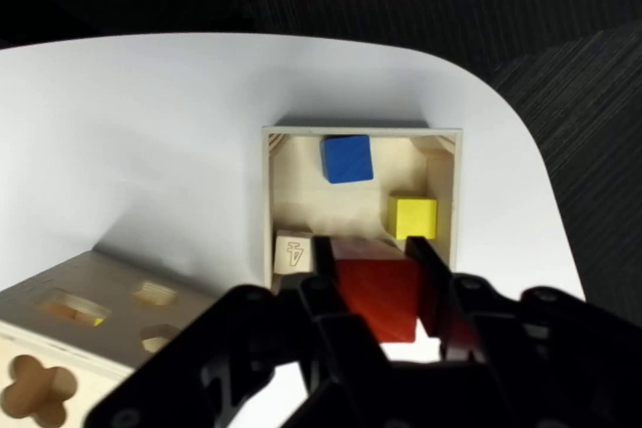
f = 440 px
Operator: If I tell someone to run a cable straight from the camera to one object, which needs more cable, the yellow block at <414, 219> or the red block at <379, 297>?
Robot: the yellow block
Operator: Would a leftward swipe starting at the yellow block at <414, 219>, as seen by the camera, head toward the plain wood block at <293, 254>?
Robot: yes
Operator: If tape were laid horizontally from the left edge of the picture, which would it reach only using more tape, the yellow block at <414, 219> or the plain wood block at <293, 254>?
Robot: the yellow block
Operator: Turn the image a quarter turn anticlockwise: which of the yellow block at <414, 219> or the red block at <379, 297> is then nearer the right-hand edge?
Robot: the red block
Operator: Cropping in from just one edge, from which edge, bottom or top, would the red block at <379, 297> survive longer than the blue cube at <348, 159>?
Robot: top
